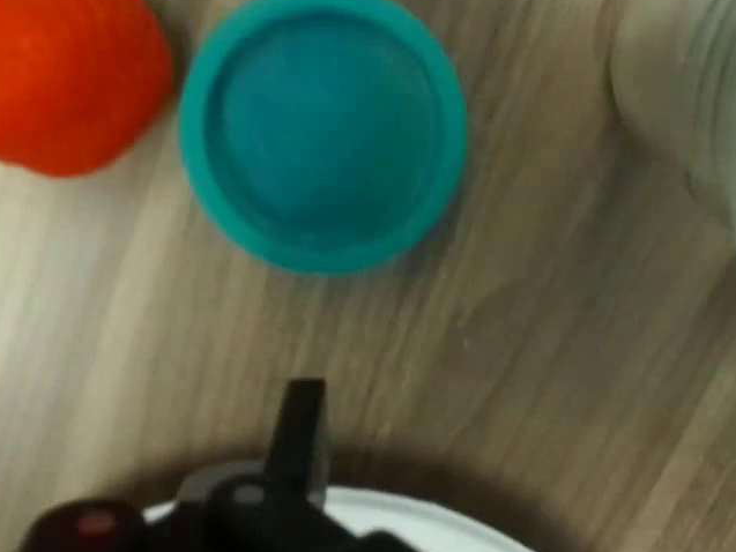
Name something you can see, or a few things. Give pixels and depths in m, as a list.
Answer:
- teal-lidded green container [322,127]: 0.154 m

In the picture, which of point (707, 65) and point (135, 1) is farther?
point (135, 1)

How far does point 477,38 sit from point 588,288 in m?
0.071

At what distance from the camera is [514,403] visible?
0.764 ft

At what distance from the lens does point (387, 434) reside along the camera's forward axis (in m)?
0.234

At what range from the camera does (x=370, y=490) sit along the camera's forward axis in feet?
0.785

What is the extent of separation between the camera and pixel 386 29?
0.479 feet

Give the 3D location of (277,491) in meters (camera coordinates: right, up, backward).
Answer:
(-0.012, -0.030, -0.116)

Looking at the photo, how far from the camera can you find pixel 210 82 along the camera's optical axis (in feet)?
0.477

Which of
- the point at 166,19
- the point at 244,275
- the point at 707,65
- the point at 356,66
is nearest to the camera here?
the point at 707,65

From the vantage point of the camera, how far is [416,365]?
227 mm

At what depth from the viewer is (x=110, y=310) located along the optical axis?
0.216 m

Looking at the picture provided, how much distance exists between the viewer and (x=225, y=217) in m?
0.155

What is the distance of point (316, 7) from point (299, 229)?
0.040 metres

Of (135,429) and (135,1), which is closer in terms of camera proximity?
(135,1)

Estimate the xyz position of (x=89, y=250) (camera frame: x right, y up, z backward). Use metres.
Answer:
(-0.068, 0.006, -0.211)

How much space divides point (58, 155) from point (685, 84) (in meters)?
0.116

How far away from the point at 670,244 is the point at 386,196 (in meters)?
0.098
